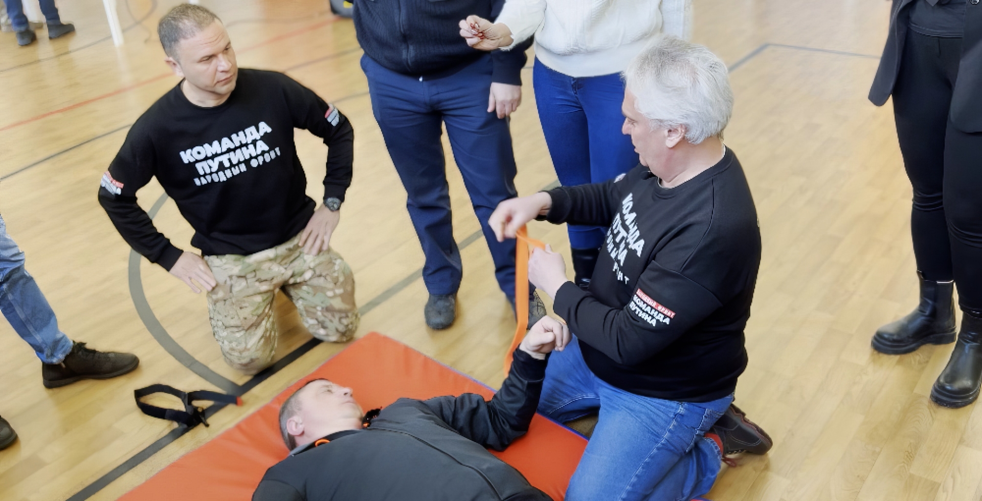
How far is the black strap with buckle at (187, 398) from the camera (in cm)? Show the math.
Edge pixels: (134, 390), (240, 405)
True size ≈ 35.5 cm
Size in the image = √((240 − 134)² + (405 − 390)²) = 107 px
Focal length ≈ 800 px
Depth = focal length × true size / size in the image = 800 × 35.5 / 107 = 265.4 cm
